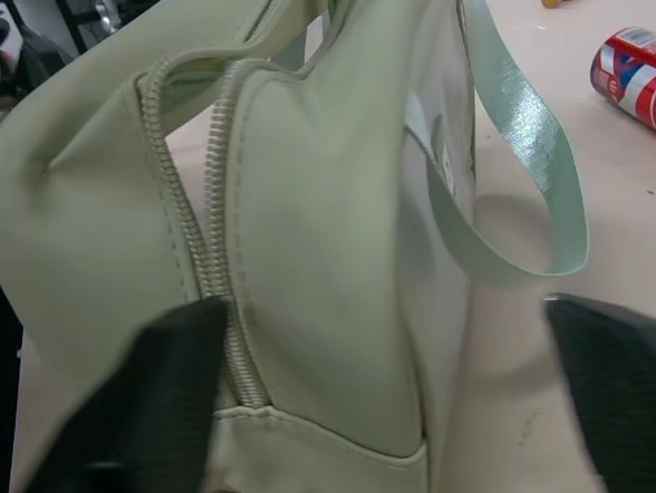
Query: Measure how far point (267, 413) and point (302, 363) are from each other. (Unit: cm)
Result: 1.9 cm.
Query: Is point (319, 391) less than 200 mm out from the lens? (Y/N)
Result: Y.
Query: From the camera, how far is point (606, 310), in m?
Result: 0.084 m.
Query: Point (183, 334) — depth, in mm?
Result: 80 mm.
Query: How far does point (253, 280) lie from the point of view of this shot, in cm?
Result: 10.5 cm.
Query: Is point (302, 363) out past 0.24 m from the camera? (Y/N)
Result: N.
